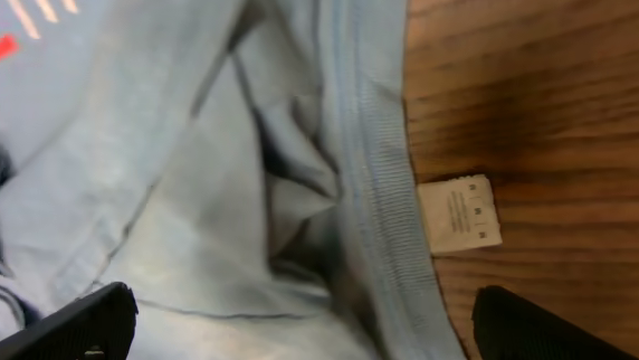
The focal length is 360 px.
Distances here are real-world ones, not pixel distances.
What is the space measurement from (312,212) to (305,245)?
0.81 inches

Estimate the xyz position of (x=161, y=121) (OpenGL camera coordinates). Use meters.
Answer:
(-0.052, 0.019, -0.116)

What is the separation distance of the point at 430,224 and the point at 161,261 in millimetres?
101

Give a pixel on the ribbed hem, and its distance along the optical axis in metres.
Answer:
(369, 161), 0.134 metres

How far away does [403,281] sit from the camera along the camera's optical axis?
14.4 centimetres

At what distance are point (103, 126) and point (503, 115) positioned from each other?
13.9 cm

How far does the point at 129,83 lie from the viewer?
0.111 metres

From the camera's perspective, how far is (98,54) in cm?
10.8

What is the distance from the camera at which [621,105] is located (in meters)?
0.109

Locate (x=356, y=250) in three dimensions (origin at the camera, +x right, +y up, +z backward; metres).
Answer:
(0.015, -0.028, -0.144)

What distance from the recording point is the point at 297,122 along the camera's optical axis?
0.121 metres

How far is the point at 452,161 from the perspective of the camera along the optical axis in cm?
12.7

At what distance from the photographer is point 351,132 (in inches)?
5.25

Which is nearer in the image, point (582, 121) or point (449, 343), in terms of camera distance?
point (582, 121)

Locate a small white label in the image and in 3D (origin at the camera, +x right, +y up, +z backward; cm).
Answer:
(458,210), at (4.9, -1.1, -13.1)

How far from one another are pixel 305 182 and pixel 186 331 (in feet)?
0.327

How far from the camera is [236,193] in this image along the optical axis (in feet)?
0.378

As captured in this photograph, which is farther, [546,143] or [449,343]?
[449,343]

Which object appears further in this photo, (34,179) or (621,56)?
(34,179)
